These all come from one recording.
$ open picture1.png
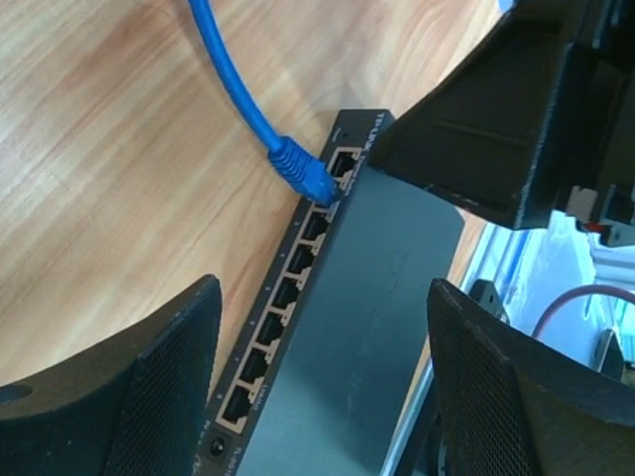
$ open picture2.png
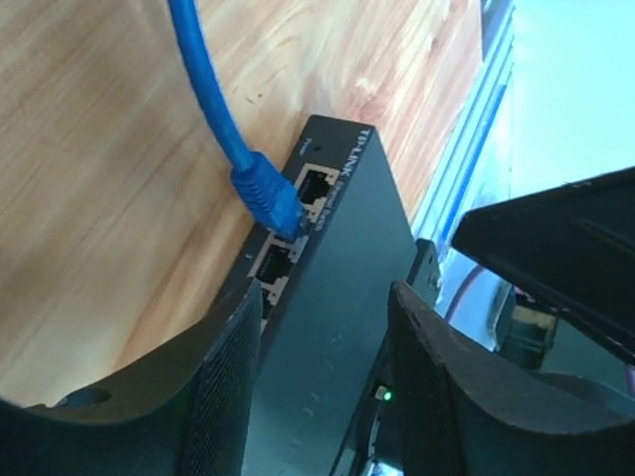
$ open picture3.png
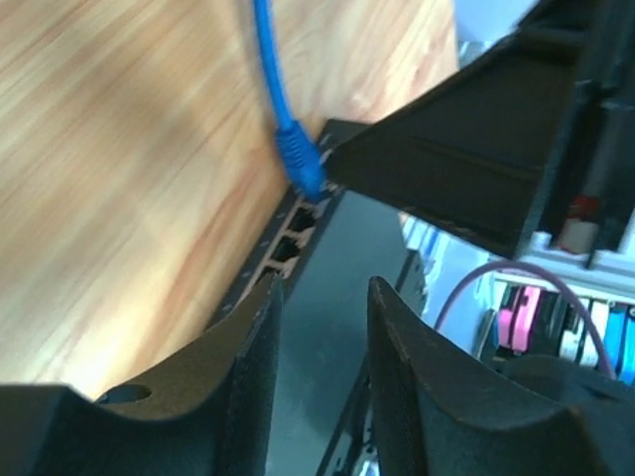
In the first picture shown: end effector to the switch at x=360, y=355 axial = 1.1in
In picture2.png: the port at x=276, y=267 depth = 6.8in
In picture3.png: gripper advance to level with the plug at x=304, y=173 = 2.7in
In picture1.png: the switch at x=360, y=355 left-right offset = Right 0.6in
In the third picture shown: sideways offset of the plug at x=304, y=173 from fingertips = Left 0.3in
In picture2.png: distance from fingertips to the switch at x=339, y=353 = 2.8in
